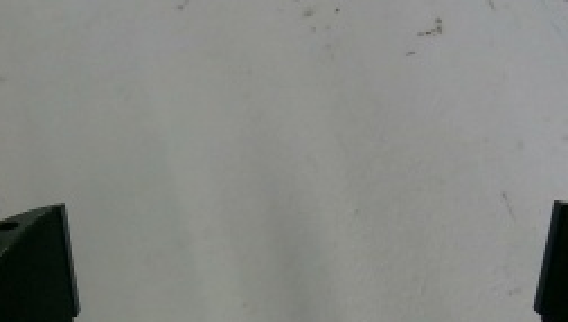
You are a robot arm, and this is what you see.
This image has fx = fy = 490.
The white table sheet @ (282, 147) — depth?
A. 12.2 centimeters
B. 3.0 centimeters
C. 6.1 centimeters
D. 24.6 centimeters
D
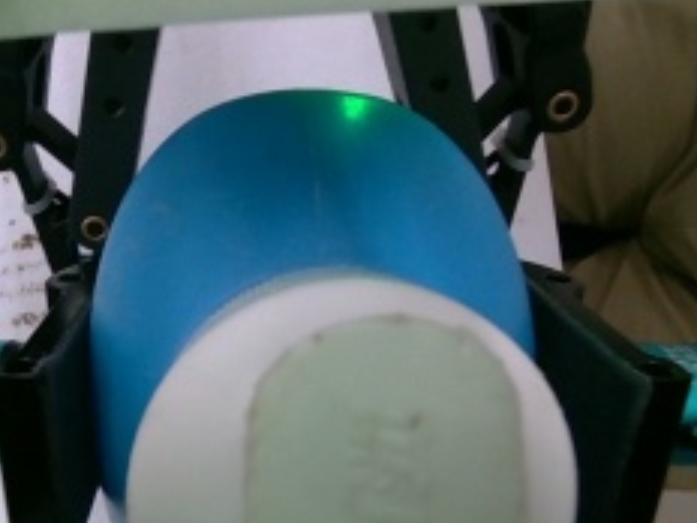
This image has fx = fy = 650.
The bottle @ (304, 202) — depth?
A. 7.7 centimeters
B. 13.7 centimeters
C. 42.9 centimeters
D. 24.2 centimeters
A
